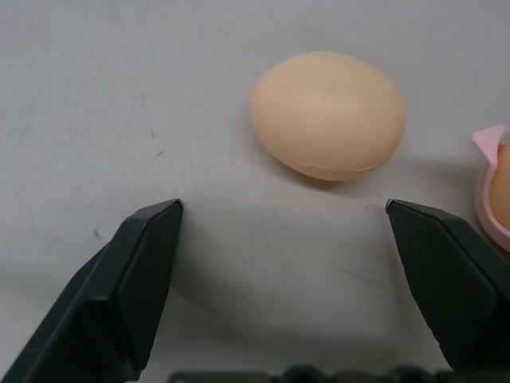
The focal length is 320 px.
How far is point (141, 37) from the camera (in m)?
0.138
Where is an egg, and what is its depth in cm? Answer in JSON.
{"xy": [328, 111], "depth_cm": 9.5}
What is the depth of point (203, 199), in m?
0.105
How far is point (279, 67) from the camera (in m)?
0.119
